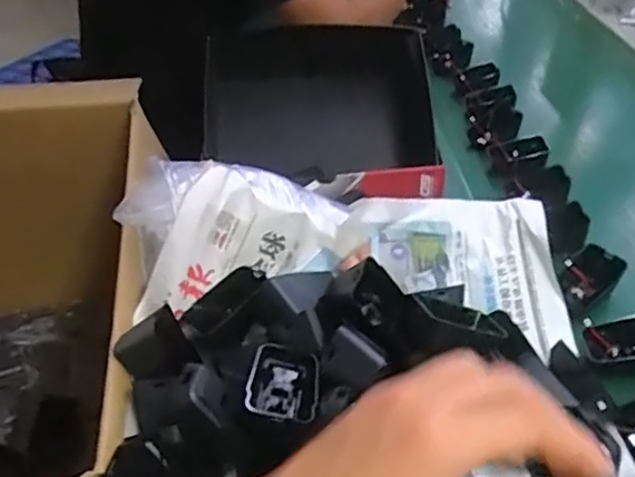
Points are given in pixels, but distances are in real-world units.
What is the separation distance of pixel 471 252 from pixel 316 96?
0.274 m

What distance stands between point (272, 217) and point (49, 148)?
0.415 metres

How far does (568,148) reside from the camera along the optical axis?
1608mm

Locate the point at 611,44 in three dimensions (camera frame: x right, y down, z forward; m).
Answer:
(0.634, -0.420, 1.437)

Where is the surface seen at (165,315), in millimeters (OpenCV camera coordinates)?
(-109, 55, 477)

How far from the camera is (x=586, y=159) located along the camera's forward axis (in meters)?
1.604

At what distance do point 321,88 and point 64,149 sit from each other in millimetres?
336

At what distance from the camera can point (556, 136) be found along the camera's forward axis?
1.597 metres

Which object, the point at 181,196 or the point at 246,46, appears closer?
the point at 181,196

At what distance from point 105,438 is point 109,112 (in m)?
0.472

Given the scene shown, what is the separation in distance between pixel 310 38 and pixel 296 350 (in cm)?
37.6

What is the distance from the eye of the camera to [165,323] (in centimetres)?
46.3

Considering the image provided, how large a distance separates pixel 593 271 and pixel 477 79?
1.562 feet

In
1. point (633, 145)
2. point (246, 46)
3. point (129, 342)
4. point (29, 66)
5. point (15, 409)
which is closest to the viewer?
point (129, 342)

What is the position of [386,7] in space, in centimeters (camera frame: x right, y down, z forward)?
(11.4, -38.4, 110.5)

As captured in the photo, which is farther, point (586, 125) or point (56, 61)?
point (56, 61)

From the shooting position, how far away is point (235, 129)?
0.764 meters

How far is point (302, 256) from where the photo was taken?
54.6 cm

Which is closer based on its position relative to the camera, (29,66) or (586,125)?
(586,125)

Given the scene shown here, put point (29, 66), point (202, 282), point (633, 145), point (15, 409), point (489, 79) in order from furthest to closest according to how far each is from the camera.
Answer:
point (29, 66), point (633, 145), point (489, 79), point (15, 409), point (202, 282)

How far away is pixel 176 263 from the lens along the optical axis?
0.510 meters

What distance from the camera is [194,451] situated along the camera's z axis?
415mm

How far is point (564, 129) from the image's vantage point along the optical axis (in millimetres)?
1581
